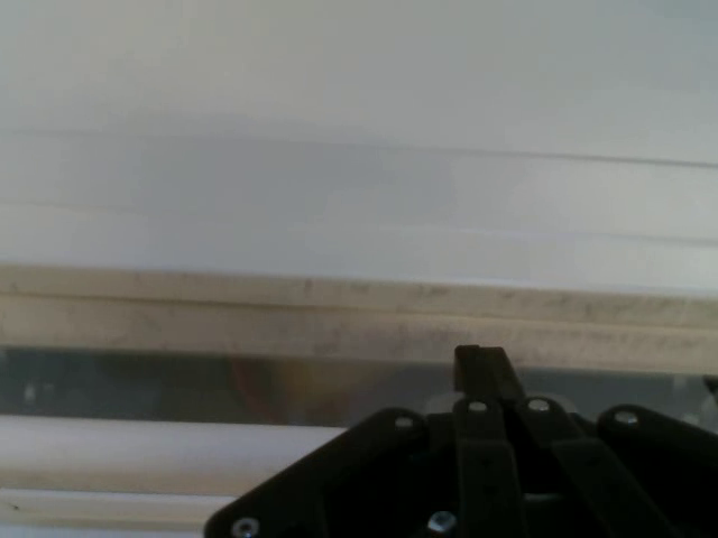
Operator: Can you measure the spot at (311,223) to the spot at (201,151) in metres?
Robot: about 0.047 m
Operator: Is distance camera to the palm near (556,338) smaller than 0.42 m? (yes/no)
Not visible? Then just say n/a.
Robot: n/a
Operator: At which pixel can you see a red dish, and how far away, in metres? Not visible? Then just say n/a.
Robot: n/a
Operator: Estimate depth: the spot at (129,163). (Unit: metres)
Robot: about 0.222 m
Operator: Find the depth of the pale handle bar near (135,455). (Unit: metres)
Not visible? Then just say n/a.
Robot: about 0.187 m
